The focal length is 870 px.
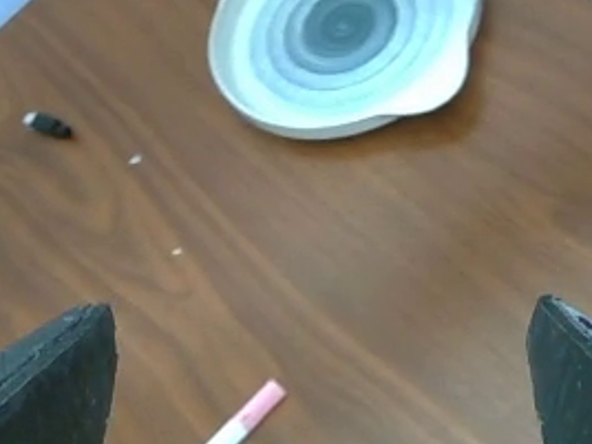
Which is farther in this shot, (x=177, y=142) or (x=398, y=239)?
(x=177, y=142)

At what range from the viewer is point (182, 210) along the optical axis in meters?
0.577

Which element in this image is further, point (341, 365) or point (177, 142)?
point (177, 142)

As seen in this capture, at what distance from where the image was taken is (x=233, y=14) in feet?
2.021

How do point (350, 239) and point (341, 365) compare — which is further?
point (350, 239)

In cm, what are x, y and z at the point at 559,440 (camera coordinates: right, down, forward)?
(3.9, 3.3, 12.9)

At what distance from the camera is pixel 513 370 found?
44.7 centimetres

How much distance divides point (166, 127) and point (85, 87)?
0.093 meters

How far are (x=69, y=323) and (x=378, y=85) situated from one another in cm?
43.9

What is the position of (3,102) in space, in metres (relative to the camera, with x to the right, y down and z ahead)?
(-0.231, -0.094, 0.693)

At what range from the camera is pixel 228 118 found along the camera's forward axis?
0.598m

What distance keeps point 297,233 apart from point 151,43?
221 mm

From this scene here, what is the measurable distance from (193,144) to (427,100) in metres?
0.172

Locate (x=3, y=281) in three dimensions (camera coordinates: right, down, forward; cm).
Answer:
(-20.2, 4.1, 60.6)

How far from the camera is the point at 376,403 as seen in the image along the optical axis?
1.531 feet

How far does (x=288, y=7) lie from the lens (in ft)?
1.999

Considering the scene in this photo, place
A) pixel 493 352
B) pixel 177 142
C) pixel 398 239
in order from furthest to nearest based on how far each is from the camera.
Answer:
1. pixel 177 142
2. pixel 398 239
3. pixel 493 352

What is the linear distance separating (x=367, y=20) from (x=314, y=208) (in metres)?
0.137

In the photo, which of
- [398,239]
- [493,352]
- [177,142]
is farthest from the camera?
[177,142]

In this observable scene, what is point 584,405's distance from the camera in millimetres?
117

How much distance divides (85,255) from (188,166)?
0.091 m

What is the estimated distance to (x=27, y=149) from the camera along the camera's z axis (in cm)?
65.9

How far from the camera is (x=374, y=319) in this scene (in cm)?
49.0
